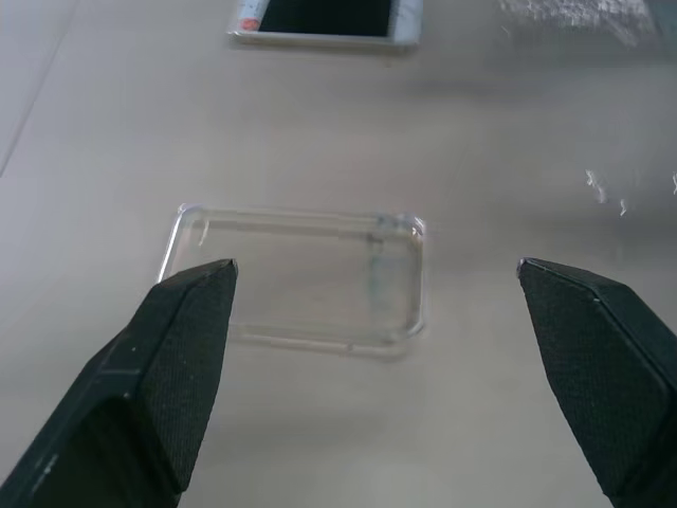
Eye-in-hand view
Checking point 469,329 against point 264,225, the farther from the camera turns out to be point 264,225.
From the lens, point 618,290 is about 7.3cm away.
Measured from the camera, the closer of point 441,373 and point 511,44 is point 441,373.
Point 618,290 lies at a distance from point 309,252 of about 12.9cm.
